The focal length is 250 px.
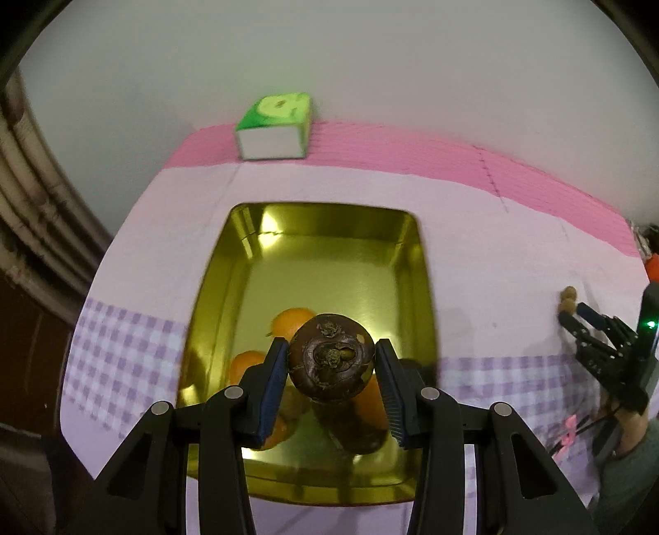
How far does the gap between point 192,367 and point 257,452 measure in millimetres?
82

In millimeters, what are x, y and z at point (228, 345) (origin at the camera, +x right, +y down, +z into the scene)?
(-86, 55, 200)

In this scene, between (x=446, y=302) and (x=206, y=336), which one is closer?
(x=206, y=336)

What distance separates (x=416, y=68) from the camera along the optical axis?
282 mm

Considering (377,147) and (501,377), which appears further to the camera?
(377,147)

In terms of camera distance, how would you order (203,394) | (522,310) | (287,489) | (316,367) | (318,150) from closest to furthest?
(316,367)
(287,489)
(203,394)
(522,310)
(318,150)

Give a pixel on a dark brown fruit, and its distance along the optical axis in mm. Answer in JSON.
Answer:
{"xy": [330, 357], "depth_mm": 102}

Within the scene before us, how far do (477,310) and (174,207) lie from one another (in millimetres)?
383

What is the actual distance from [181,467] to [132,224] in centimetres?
34.9

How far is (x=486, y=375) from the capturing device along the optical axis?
0.621ft

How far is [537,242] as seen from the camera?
0.273 metres

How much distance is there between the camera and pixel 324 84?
329 mm

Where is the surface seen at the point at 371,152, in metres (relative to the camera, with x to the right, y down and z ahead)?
(0.061, -0.191, 0.345)

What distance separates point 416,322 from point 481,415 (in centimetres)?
13.6

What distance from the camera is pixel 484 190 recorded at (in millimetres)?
317

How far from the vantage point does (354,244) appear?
253 millimetres

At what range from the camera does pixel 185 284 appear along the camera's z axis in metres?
0.229

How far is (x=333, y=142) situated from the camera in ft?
1.169

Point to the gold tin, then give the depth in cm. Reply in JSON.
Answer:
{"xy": [426, 288], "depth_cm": 18.2}
